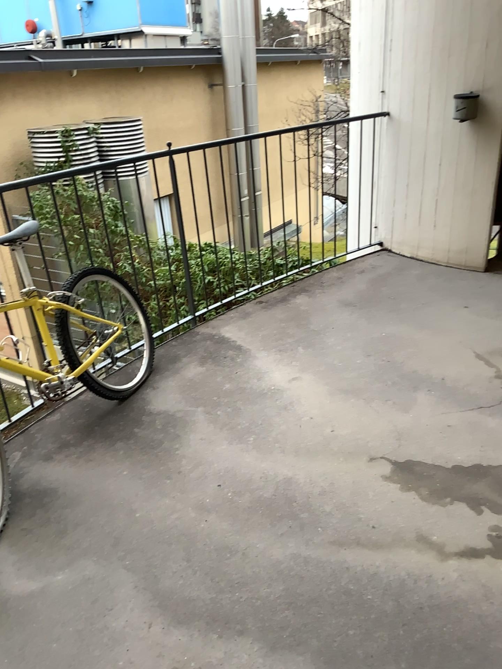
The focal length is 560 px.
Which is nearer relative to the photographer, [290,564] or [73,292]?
[290,564]

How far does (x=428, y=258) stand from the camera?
4086 millimetres

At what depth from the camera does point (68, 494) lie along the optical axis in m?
2.03

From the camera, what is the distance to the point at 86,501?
1991mm

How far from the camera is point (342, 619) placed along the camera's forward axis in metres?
1.52

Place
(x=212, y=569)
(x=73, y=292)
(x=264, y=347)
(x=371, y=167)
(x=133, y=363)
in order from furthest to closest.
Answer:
(x=371, y=167)
(x=264, y=347)
(x=133, y=363)
(x=73, y=292)
(x=212, y=569)

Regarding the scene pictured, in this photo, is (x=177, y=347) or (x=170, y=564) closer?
(x=170, y=564)

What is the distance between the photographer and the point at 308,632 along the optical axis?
1495mm

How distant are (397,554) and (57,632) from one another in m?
1.01

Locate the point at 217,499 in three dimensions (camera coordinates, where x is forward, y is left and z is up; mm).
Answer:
(1981, 117, -614)

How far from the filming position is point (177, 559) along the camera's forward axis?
174cm

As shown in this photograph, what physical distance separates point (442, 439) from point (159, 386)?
1.31 meters

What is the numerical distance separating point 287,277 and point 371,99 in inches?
60.2

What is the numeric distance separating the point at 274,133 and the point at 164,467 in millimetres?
2328

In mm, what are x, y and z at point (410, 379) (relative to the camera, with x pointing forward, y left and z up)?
(2664, -771, -248)

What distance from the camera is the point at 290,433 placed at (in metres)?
2.32

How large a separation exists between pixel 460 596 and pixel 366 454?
67 centimetres

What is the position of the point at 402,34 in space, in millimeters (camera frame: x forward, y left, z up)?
(3750, -1032, 1982)

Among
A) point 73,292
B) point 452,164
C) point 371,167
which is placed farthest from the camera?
point 371,167

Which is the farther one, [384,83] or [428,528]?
[384,83]

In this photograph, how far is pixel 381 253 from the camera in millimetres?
4418

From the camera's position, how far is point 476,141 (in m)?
3.61

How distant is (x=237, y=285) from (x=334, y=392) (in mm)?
1291
